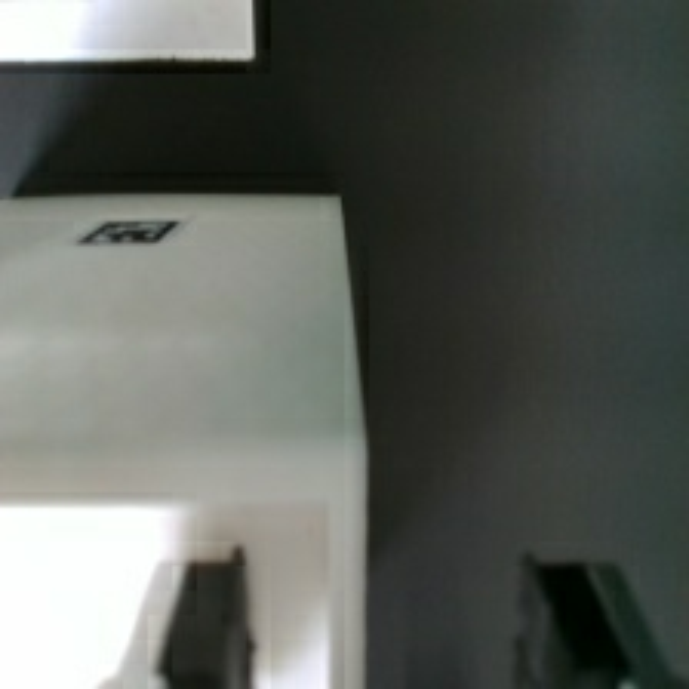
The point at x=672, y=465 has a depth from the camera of 19.4 cm.
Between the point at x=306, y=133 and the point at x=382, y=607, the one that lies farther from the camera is the point at x=382, y=607.
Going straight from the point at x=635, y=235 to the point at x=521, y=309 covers 4.4 cm.
